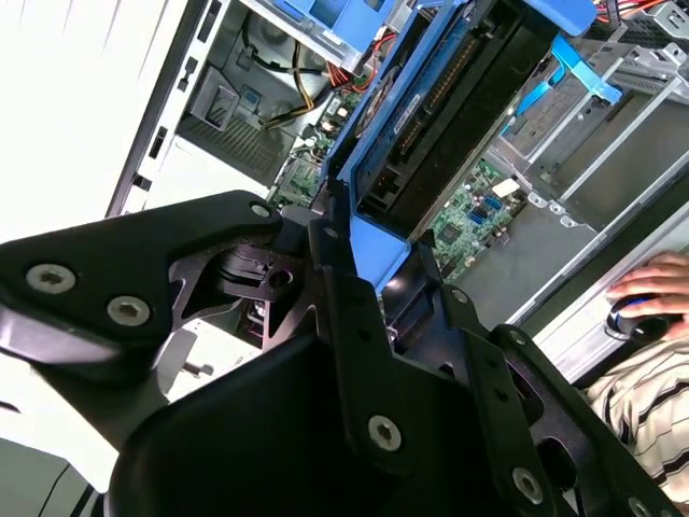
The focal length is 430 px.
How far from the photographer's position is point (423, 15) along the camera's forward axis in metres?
0.185

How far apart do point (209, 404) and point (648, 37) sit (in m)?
0.367

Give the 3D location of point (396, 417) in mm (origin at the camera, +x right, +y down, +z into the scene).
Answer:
(9, 26, 69)

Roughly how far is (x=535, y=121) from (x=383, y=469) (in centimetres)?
35.8

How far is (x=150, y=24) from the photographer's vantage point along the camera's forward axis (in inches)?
10.28

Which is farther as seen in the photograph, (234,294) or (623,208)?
(623,208)

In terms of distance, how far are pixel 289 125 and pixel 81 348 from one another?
422mm

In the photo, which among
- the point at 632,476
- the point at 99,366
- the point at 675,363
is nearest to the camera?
the point at 99,366

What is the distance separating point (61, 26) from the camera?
261 millimetres

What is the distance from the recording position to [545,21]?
118 millimetres

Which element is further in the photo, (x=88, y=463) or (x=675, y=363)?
(x=675, y=363)

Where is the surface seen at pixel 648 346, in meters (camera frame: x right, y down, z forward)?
(0.572, 0.168, 0.788)

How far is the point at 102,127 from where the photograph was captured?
29.6 cm

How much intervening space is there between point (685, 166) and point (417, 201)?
0.899 ft

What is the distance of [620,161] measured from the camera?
0.380m

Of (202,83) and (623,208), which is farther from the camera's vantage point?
(623,208)

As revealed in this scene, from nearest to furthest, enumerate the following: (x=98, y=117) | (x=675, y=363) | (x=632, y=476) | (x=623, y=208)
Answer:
1. (x=632, y=476)
2. (x=98, y=117)
3. (x=623, y=208)
4. (x=675, y=363)

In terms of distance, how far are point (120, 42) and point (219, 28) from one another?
6.3 cm

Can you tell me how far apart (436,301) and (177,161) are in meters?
0.264

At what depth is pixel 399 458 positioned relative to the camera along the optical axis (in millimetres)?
63

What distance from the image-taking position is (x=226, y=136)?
361 mm

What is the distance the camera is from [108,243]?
0.077 m

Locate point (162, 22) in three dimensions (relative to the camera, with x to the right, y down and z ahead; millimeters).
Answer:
(-112, -145, 261)
